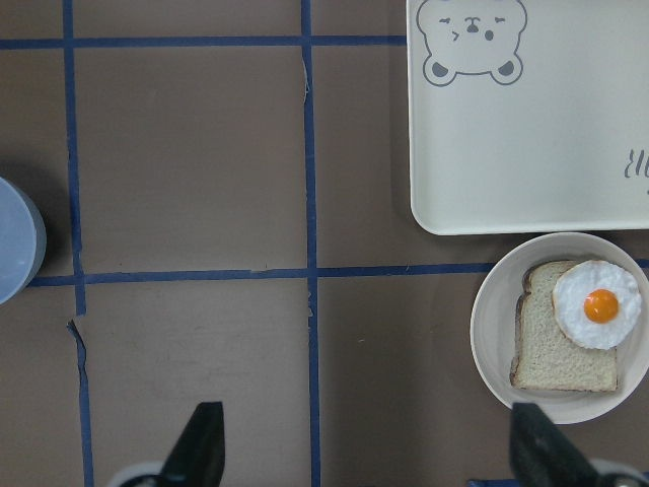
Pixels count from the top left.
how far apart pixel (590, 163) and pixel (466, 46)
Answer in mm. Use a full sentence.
The actual distance between pixel (590, 163) and pixel (466, 46) is close to 181mm.

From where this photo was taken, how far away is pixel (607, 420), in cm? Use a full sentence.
The distance between the lens and pixel (607, 420) is 51cm.

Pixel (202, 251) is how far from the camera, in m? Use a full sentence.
Seen from the camera, pixel (202, 251) lies at a depth of 0.49m.

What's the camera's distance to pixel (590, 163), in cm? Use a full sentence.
The distance from the camera to pixel (590, 163) is 50cm.

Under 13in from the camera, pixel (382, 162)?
nope

